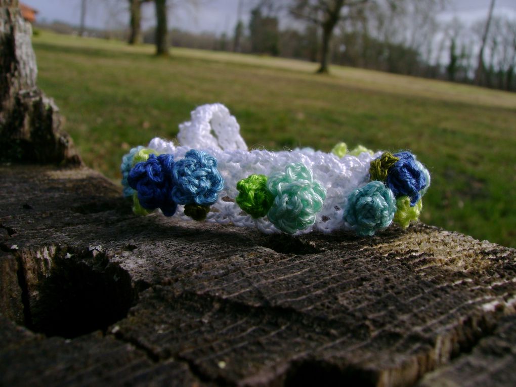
Q1. How much distance separates the camera from the crocheted bracelet in meters? Number only.
A1. 0.16

Q2. Let me check the distance from the hole in wood at pixel [79, 298] to the crochet flower at pixel [294, 198]. Answer in meters. Number only.
A2. 0.05

Q3. Distance between the crocheted bracelet at pixel [272, 182] and pixel [19, 303] please
Answer in meters. Number only.
A3. 0.06

Q4. depth check: pixel [161, 180] beyond pixel [66, 160]? Reply YES or NO.
A4. NO

